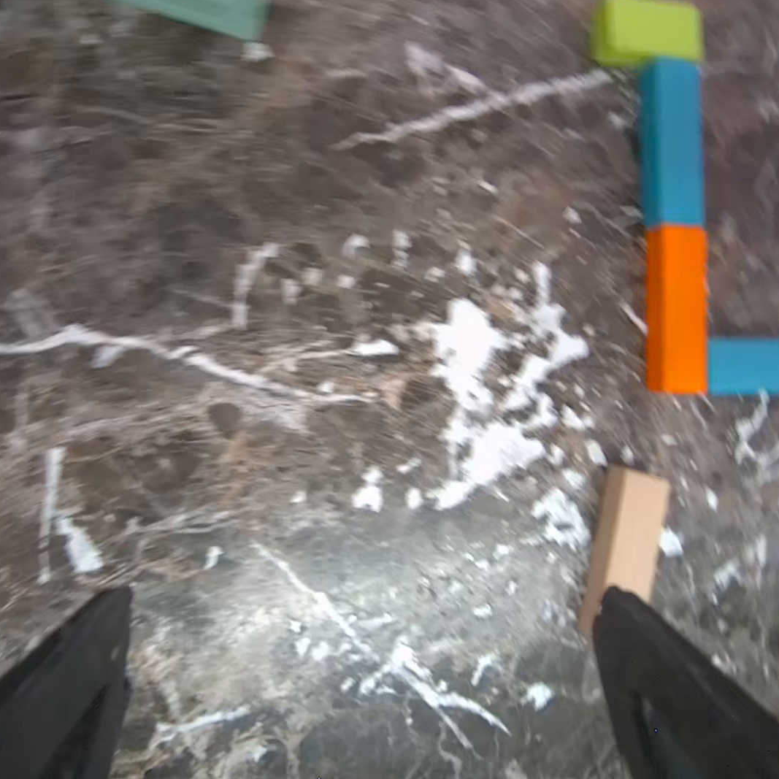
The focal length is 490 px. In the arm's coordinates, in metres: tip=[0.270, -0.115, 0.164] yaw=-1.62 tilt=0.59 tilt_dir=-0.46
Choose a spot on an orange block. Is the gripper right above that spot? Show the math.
Orange block: pixel (675, 308)
Spot straight below the gripper: (283, 473)
Error right in the picture ≈ 0.216 m
Error up in the picture ≈ 0.081 m
Picture right, in the arm's axes = (cos(yaw), sin(yaw)) = (cos(-1.62), sin(-1.62)) = (-0.049, -0.999)
Picture up, in the arm's axes = (-sin(yaw), cos(yaw)) = (0.999, -0.049)
Move = error right × picture right + error up × picture up = 0.216 × (-0.049, -0.999) + 0.081 × (0.999, -0.049) = (0.070, -0.220) m
New position = tip + move = (0.270, -0.115) + (0.070, -0.220) = (0.340, -0.335) m
Length of the move = √(0.070² + (-0.220)²) = 0.231 m
Lined up (within 0.02 m)? 0.231 ≥ 0.02, so no
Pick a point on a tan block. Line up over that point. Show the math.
Tan block: pixel (627, 541)
Spot straight below the gripper: (283, 473)
Error right in the picture ≈ 0.183 m
Error up in the picture ≈ -0.039 m
Picture right, in the arm's axes = (cos(yaw), sin(yaw)) = (cos(-1.62), sin(-1.62)) = (-0.049, -0.999)
Picture up, in the arm's axes = (-sin(yaw), cos(yaw)) = (0.999, -0.049)
Move = error right × picture right + error up × picture up = 0.183 × (-0.049, -0.999) + (-0.039) × (0.999, -0.049) = (-0.048, -0.181) m
New position = tip + move = (0.270, -0.115) + (-0.048, -0.181) = (0.222, -0.296) m
Length of the move = √((-0.048)² + (-0.181)²) = 0.187 m
Already lined up (within 0.02 m)? 0.187 ≥ 0.02, so no
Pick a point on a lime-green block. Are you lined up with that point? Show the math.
Lime-green block: pixel (647, 30)
Spot straight below the gripper: (283, 473)
Error right in the picture ≈ 0.198 m
Error up in the picture ≈ 0.227 m
Picture right, in the arm's axes = (cos(yaw), sin(yaw)) = (cos(-1.62), sin(-1.62)) = (-0.049, -0.999)
Picture up, in the arm's axes = (-sin(yaw), cos(yaw)) = (0.999, -0.049)
Move = error right × picture right + error up × picture up = 0.198 × (-0.049, -0.999) + 0.227 × (0.999, -0.049) = (0.217, -0.209) m
New position = tip + move = (0.270, -0.115) + (0.217, -0.209) = (0.487, -0.324) m
Length of the move = √(0.217² + (-0.209)²) = 0.301 m
Lined up (within 0.02 m)? 0.301 ≥ 0.02, so no
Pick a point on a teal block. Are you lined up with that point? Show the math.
Teal block: pixel (672, 142)
Spot straight below the gripper: (283, 473)
Error right in the picture ≈ 0.215 m
Error up in the picture ≈ 0.169 m
Picture right, in the arm's axes = (cos(yaw), sin(yaw)) = (cos(-1.62), sin(-1.62)) = (-0.049, -0.999)
Picture up, in the arm's axes = (-sin(yaw), cos(yaw)) = (0.999, -0.049)
Move = error right × picture right + error up × picture up = 0.215 × (-0.049, -0.999) + 0.169 × (0.999, -0.049) = (0.158, -0.223) m
New position = tip + move = (0.270, -0.115) + (0.158, -0.223) = (0.428, -0.338) m
Length of the move = √(0.158² + (-0.223)²) = 0.273 m
Lined up (within 0.02 m)? 0.273 ≥ 0.02, so no
